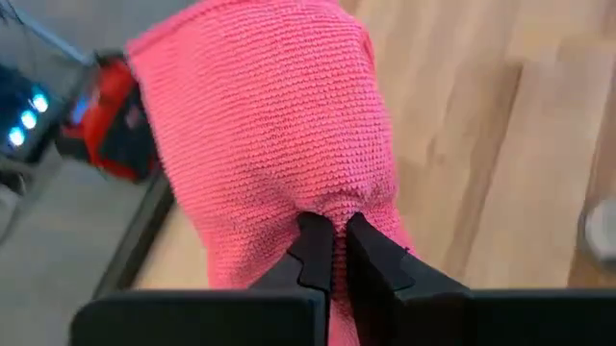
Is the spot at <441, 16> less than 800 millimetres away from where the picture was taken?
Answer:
Yes.
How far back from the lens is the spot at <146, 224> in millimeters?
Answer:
389 millimetres.
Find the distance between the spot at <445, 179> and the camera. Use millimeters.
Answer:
297 millimetres.
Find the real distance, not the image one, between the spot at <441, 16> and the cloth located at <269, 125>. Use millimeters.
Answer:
363 millimetres.
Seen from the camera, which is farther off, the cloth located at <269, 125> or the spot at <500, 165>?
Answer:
The spot at <500, 165>.
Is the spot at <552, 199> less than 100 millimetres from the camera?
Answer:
No.
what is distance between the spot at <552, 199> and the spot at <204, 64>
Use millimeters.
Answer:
295 millimetres.
